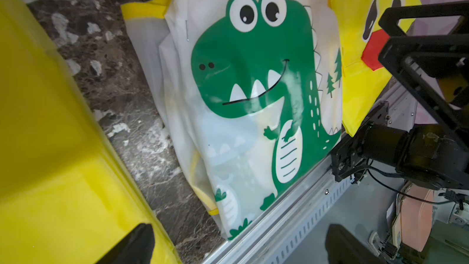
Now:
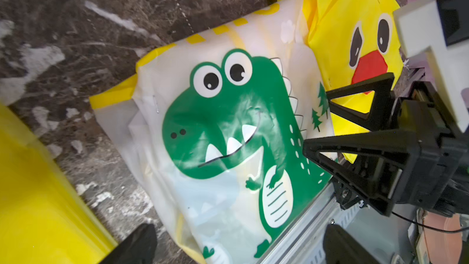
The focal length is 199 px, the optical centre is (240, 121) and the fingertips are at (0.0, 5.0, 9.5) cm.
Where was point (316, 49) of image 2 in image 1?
[337, 11]
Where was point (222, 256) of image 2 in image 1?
[232, 202]
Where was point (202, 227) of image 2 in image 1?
[217, 169]
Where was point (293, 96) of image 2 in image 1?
[317, 52]
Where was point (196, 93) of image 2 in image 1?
[231, 25]
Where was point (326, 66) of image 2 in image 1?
[344, 32]
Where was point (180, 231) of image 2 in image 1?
[193, 173]
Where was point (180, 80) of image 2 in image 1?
[216, 7]
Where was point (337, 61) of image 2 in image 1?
[353, 29]
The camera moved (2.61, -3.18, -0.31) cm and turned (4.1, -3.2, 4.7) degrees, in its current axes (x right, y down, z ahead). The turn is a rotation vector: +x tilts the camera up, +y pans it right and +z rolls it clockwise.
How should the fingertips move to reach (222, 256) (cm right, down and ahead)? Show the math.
In image 1: (232, 202)
Lens distortion: small, but non-square pixels can throw off triangulation
Estimated depth ~ 17.9 cm
Right of the camera ~ -1.6 cm
Down from the camera ~ 11.4 cm
Offset = (right, down, depth) - fingertips = (-1.6, 11.4, 17.9) - (0.0, 5.0, 9.5) = (-1.6, 6.4, 8.4) cm
Between the fingers? no
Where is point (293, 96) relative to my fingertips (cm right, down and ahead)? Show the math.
In image 1: (317, 52)
Lens distortion: small
Corrected for the turn = (317, 52) rotated by (-4.1, 3.2, -4.7) degrees = (323, 60)
Shift in y = 60 - 96 = -36 px
Pixels from centre = 60 - 121 = -61 px
Depth = (focal length * move down - pixels from centre * move ahead) / shift = (199 * (-3.18) - (-61) * (-0.31)) / (-36) = (-632.82 - 18.91) / (-36) = -651.73 / (-36) = 18.1 cm
Right of the camera ~ 4.9 cm
Down from the camera ~ -2.1 cm
Offset = (right, down, depth) - fingertips = (4.9, -2.1, 18.1) - (0.0, 5.0, 9.5) = (4.9, -7.1, 8.6) cm
Between the fingers? no
